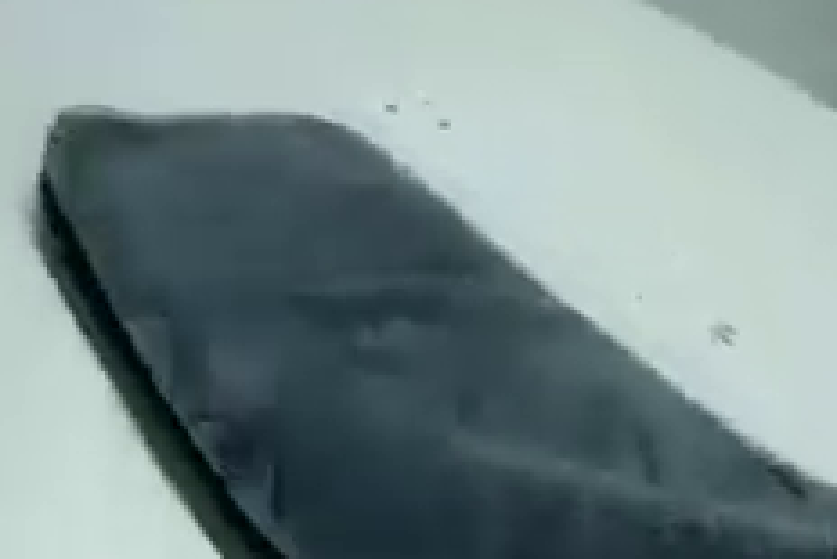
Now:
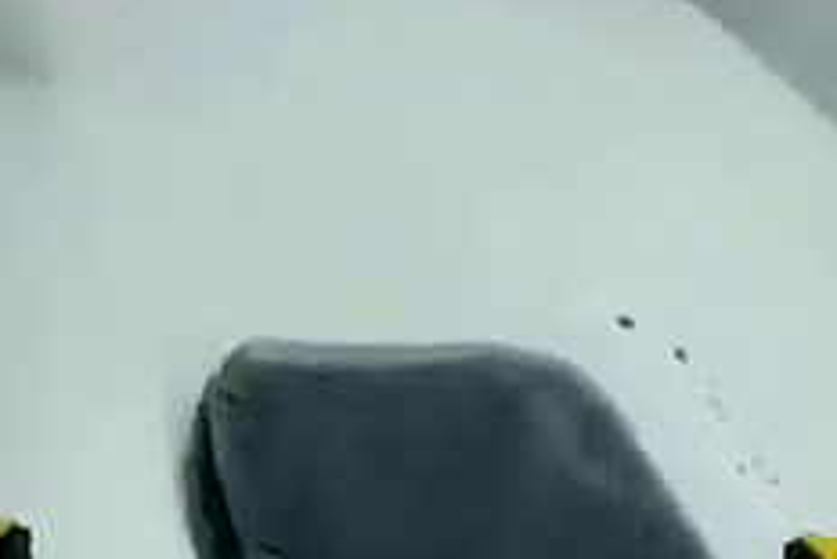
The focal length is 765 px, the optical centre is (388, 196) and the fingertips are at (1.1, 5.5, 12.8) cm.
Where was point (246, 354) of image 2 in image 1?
[73, 112]
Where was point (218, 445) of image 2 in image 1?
[53, 177]
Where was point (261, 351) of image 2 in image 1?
[88, 110]
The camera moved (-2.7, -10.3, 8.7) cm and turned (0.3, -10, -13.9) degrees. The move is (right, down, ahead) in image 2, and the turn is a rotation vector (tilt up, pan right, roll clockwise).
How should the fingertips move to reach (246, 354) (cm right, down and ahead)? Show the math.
Match in image 1: (73, 112)
Lens distortion: significant, but it mostly cancels in the depth
With the camera's turn undone = (73, 112) rotated by (-0.3, 10, 13.9) degrees = (246, 66)
Shift in y = 66 - 354 = -288 px
Pixels from centre = 66 - 196 = -130 px
Depth = (focal length * move down - pixels from centre * move ahead) / shift = (765 * (-10.3) - (-130) * 8.7) / (-288) = (-7879.5 - (-1131)) / (-288) = -6748.5 / (-288) = 23.4 cm
Right of the camera ~ -4.5 cm
Down from the camera ~ 5.0 cm
Offset = (right, down, depth) - fingertips = (-4.5, 5.0, 23.4) - (1.1, 5.5, 12.8) = (-5.6, -0.5, 10.6) cm
If I closed now, would that point be between the fingertips? no
